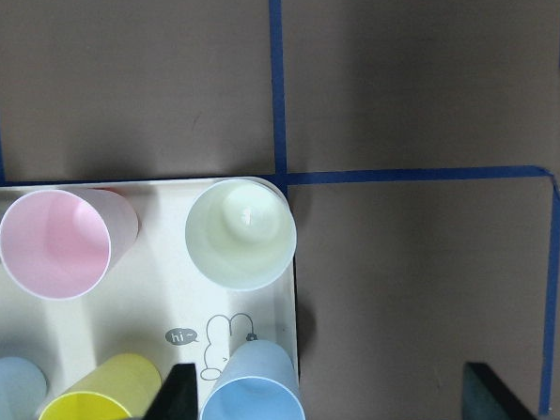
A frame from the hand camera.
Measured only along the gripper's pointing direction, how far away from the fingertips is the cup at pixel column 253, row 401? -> 213 millimeters more.
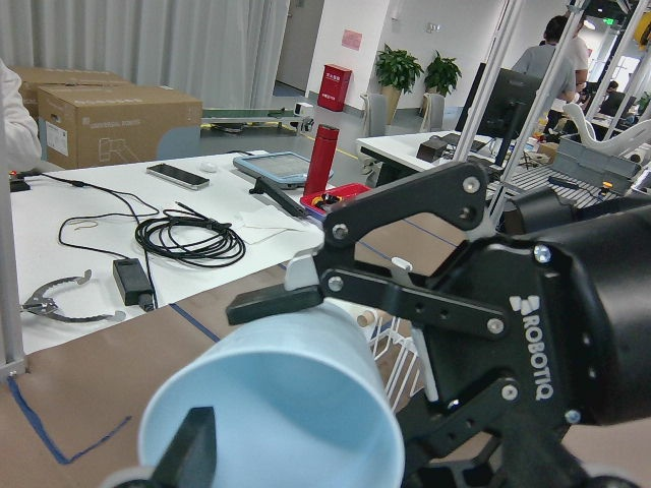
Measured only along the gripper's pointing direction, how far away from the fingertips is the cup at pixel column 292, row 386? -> 15 millimeters more.
